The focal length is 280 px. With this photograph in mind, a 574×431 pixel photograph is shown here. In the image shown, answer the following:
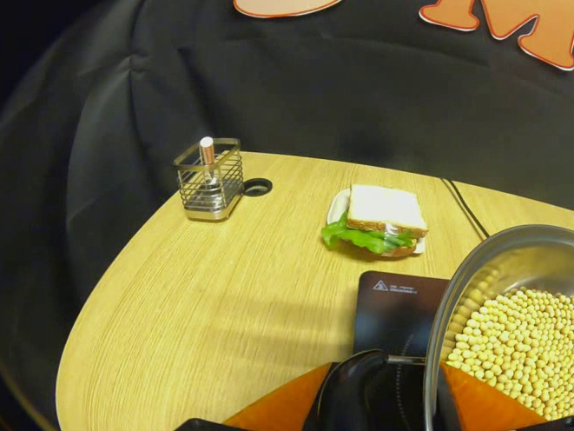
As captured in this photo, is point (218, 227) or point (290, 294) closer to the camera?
point (290, 294)

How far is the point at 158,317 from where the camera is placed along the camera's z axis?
0.276 metres

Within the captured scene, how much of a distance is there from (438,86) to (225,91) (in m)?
0.464

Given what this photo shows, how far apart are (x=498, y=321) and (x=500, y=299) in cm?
2.5

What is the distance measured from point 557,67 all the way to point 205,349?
762mm

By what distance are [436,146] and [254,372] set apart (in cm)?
58.4

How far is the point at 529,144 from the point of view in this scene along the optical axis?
15.88 inches

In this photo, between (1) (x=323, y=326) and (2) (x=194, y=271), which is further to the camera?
(2) (x=194, y=271)

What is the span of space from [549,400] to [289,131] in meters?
0.673

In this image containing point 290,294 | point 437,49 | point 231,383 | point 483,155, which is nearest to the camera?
point 231,383

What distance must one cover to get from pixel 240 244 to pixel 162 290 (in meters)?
0.128

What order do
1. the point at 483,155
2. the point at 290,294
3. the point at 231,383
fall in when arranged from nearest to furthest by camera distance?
the point at 231,383
the point at 290,294
the point at 483,155

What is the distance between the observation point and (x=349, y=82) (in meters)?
0.499

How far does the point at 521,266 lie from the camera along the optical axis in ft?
0.502

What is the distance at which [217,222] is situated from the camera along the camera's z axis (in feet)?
1.401

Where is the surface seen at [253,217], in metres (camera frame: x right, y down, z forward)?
(-0.053, 0.003, 0.430)

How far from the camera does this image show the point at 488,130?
17.72 inches

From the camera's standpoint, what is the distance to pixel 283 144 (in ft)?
2.134

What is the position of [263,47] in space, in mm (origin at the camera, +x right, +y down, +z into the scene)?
(-86, -399, 490)

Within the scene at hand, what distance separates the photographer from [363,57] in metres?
0.453

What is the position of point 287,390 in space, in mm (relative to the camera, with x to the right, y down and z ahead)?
(-7, 89, 105)

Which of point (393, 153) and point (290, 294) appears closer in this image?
point (290, 294)

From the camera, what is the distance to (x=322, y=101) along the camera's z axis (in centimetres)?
54.6
